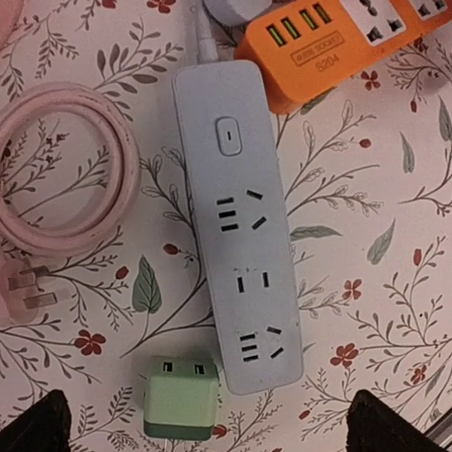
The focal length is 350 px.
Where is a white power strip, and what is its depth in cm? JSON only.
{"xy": [223, 115], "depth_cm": 15.5}
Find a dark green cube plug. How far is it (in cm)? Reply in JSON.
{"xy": [181, 398], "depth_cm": 17.4}
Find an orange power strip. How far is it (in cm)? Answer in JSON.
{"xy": [308, 44], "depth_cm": 14.9}
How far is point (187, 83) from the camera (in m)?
0.15
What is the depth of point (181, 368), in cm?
18.5
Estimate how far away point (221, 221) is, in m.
0.16
